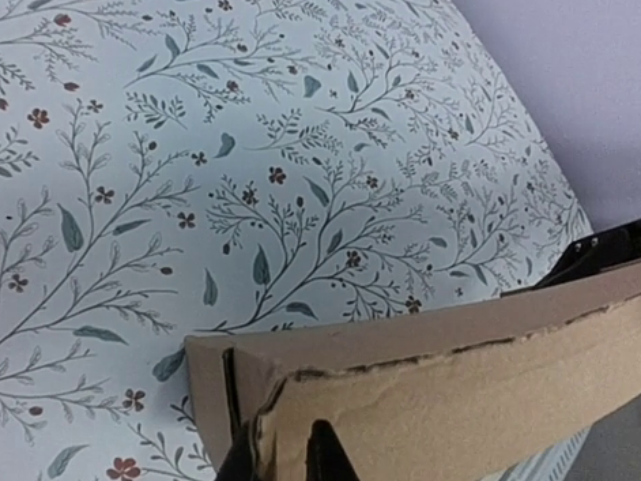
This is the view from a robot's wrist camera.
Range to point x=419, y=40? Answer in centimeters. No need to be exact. 61cm.
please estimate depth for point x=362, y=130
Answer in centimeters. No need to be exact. 47cm.
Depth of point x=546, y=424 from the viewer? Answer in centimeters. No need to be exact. 15cm.
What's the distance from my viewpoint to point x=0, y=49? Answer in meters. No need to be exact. 0.28m.
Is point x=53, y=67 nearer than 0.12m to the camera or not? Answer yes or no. No.
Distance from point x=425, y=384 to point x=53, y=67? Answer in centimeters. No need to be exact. 34cm.
